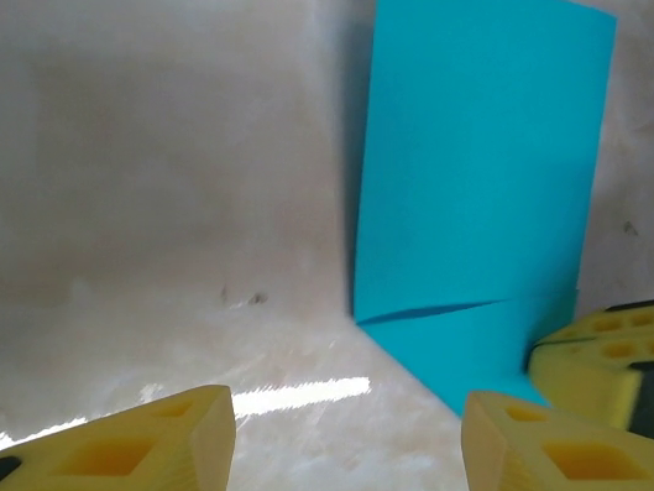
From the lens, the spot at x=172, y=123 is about 12.0 centimetres away.
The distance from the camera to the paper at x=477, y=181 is 15.9 centimetres.
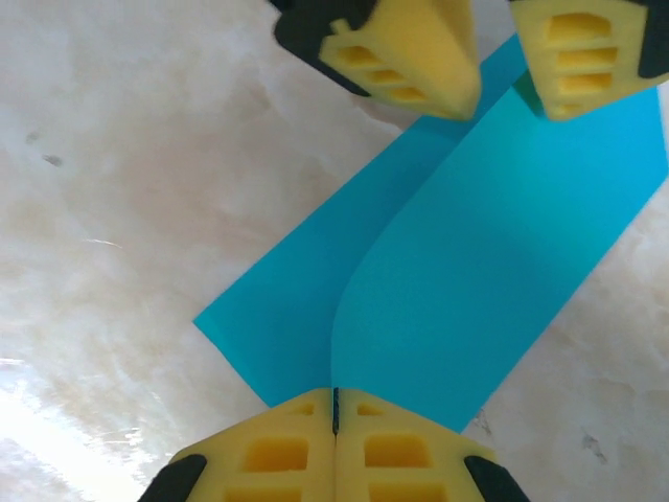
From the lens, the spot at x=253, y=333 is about 14.4 centimetres away.
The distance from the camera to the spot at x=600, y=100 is 9.9 centimetres.
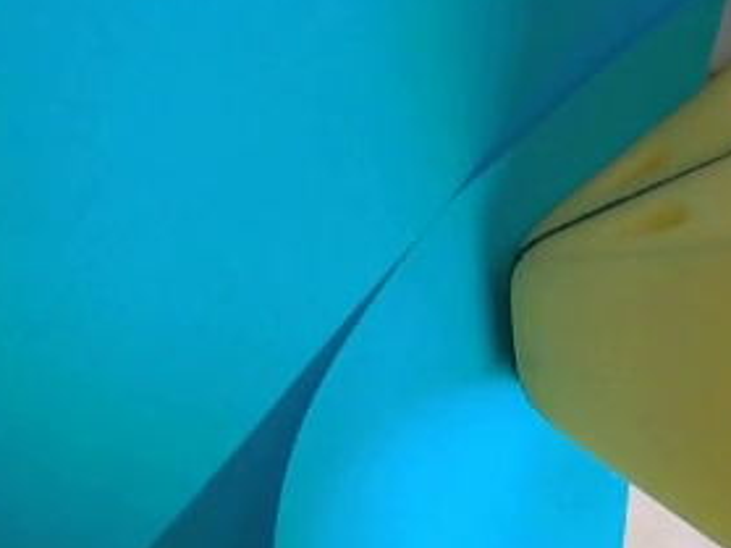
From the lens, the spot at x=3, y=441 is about 6.8 centimetres away.
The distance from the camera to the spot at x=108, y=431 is 7.3 centimetres.
